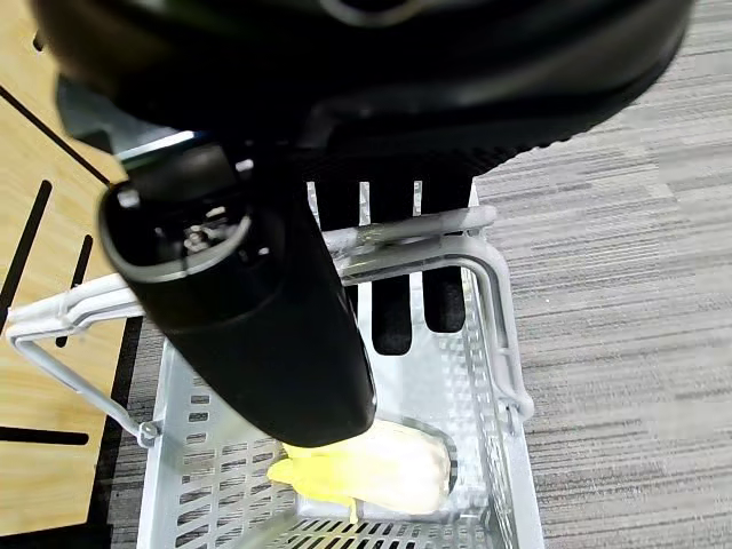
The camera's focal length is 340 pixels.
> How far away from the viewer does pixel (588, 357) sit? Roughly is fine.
556mm
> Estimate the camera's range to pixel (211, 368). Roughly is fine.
62mm
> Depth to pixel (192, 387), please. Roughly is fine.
290mm
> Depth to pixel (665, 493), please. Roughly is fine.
466mm
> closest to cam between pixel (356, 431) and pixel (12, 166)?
pixel (356, 431)
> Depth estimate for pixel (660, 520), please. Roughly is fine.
454mm
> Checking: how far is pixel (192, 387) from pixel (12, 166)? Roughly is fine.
461mm
